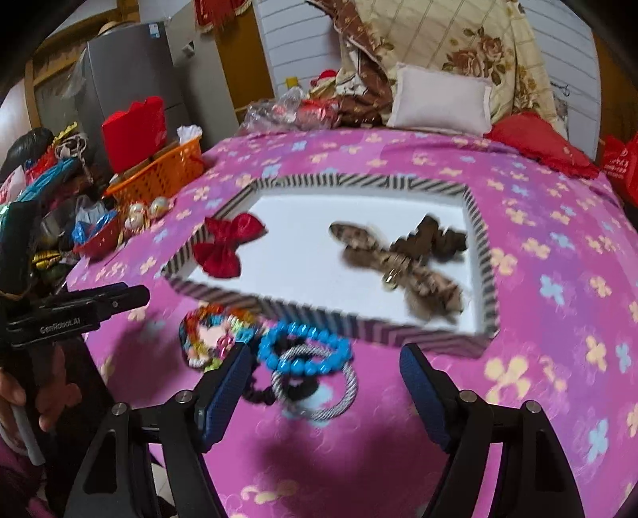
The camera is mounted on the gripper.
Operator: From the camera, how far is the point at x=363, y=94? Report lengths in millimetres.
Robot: 773
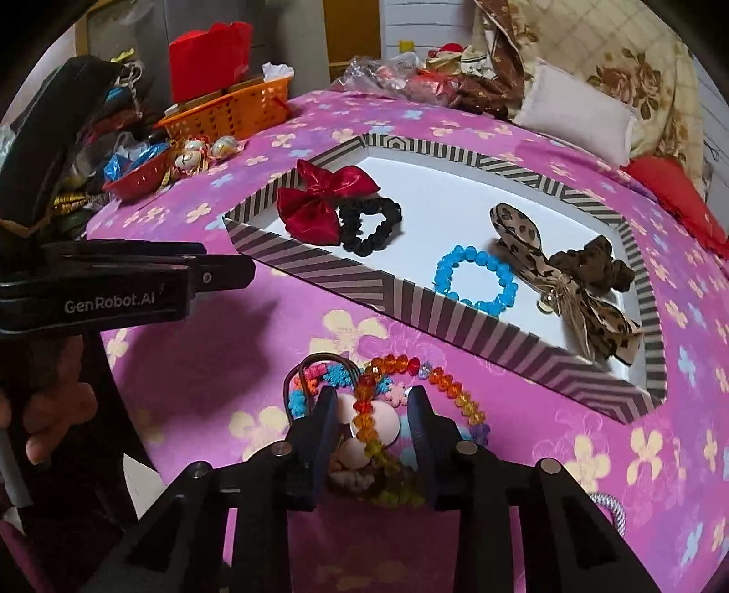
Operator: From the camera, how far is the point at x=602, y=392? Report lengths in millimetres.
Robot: 109
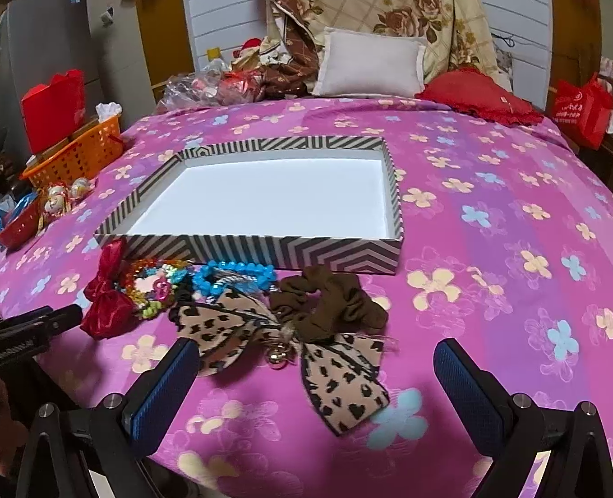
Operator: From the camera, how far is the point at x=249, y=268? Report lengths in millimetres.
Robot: 231
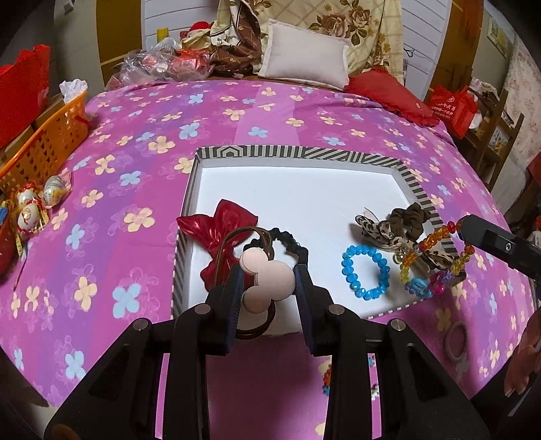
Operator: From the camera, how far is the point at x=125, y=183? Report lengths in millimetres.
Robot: 257
